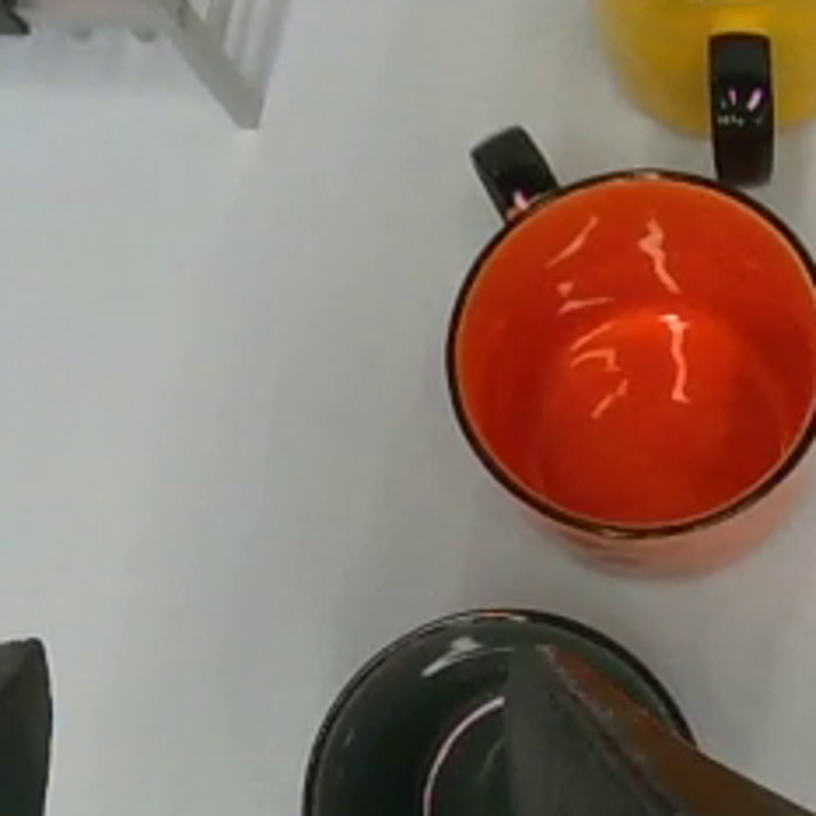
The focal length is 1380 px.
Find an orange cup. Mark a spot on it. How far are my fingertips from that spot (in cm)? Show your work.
Where the fingertips would meet: pixel (274, 676), depth ~ 14.9 cm
Orange cup: pixel (639, 327), depth ~ 37.9 cm
Ahead = object depth - fingertip depth = 37.9 - 14.9 = 23.0 cm
Right of the fingertips ~ 9.9 cm
Down from the fingertips ~ -7.0 cm
Straight-line distance = sqrt(ahead**2 + right**2 + down**2) = sqrt(23.0**2 + 9.9**2 + (-7.0)**2) = 26.0 cm
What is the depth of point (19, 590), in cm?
44.6
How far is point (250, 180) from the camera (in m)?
0.450
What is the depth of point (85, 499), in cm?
44.5
